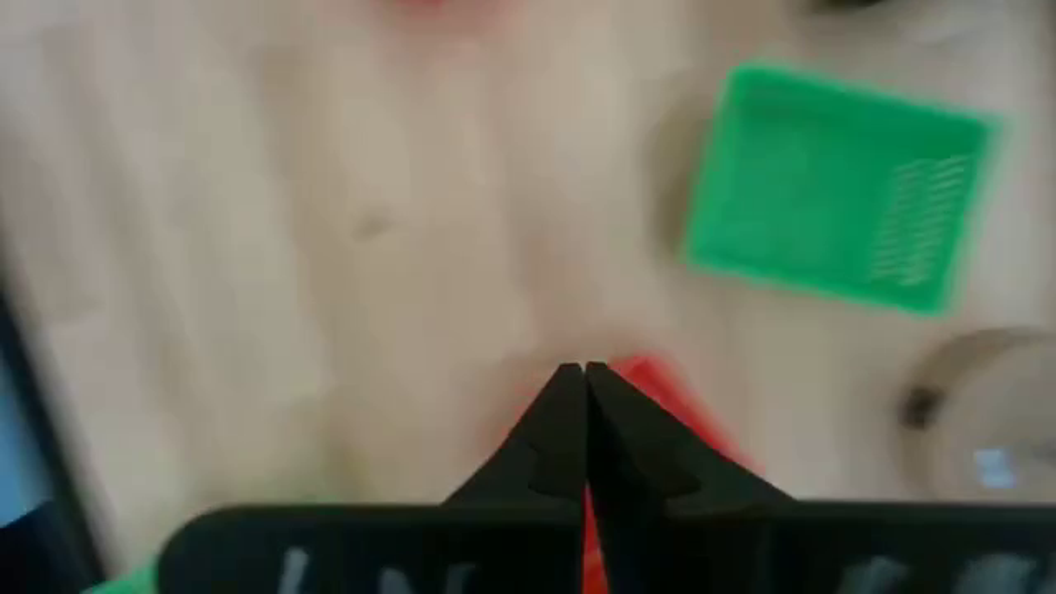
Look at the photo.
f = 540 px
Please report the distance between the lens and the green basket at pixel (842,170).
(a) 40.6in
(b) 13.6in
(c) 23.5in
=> b
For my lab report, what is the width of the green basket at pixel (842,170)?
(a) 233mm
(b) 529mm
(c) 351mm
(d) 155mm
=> d
